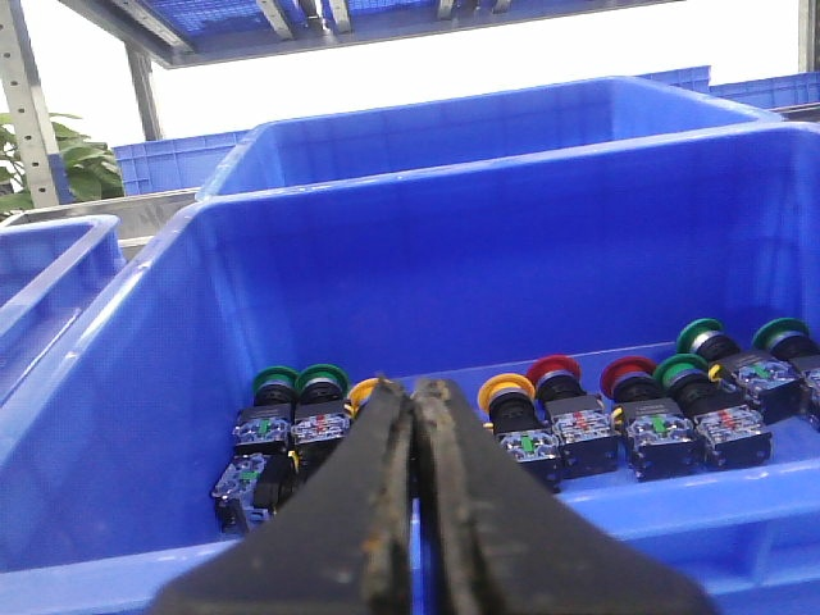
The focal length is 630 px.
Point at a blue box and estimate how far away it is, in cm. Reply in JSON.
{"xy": [297, 153], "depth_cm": 72.8}
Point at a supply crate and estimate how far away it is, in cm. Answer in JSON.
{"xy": [72, 265], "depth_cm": 34.4}
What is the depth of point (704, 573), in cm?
15.0
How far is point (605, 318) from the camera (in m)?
0.47
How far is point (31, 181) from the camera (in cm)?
111.0
